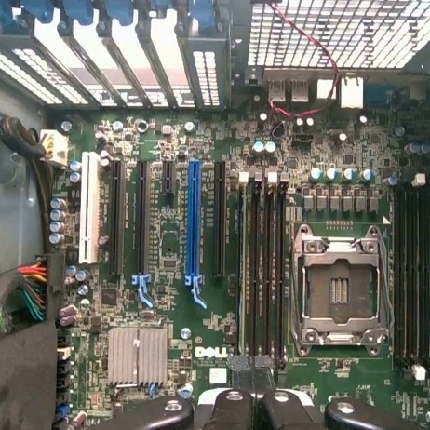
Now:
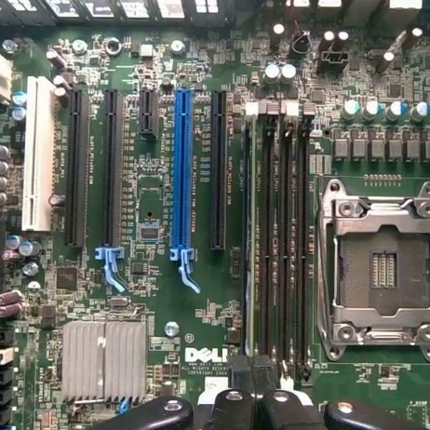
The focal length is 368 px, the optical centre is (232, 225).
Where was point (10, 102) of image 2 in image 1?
[67, 168]
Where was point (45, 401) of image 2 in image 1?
[93, 386]
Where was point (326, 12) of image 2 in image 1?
[298, 104]
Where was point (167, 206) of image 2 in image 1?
[182, 244]
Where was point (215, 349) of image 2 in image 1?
[217, 348]
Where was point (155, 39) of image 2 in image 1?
[173, 120]
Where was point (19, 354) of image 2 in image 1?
[74, 351]
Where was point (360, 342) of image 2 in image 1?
[321, 342]
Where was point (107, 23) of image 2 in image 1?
[137, 109]
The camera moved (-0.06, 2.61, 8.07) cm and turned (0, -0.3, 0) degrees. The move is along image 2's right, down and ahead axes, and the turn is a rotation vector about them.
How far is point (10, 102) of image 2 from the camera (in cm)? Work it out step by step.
Match in image 1: (67, 168)
Lens distortion: small
Without the rotation = (67, 168) rotated by (0, 0.3, 0) degrees = (69, 168)
Shift in y = 168 - 102 = 66 px
Pixels from centre = 168 - 225 = -57 px
Depth = (focal length * move down - pixels from centre * move ahead) / shift = (368 * 2.61 - (-57) * 8.07) / 66 = (960.48 - (-459.99)) / 66 = 1420.47 / 66 = 21.5 cm
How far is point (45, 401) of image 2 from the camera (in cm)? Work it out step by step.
Match in image 1: (93, 386)
Lens distortion: small
Without the rotation = (93, 386) rotated by (0, 0.3, 0) degrees = (95, 386)
Shift in x = 95 - 45 = 50 px
Pixels from centre = 95 - 232 = -137 px
Depth = (focal length * move right - pixels from centre * move ahead) / shift = (368 * (-0.06) - (-137) * 8.07) / 50 = (-22.08 - (-1105.59)) / 50 = 1083.51 / 50 = 21.7 cm
